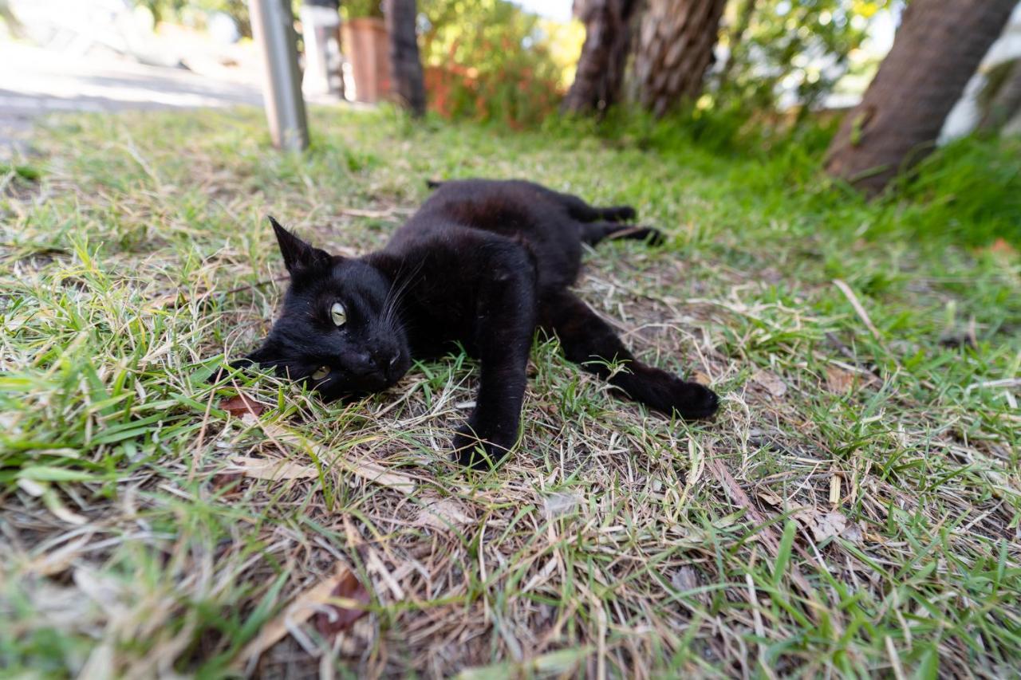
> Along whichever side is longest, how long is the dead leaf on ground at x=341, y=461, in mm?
Around 106 millimeters
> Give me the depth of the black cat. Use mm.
Around 440 millimeters
